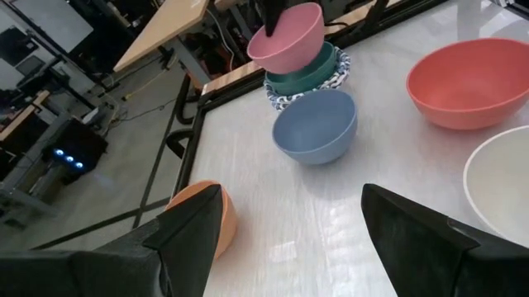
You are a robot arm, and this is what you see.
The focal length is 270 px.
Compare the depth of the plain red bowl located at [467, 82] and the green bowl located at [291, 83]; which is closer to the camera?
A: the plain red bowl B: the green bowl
A
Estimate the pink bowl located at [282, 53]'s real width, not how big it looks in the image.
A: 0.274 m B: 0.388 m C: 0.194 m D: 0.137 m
D
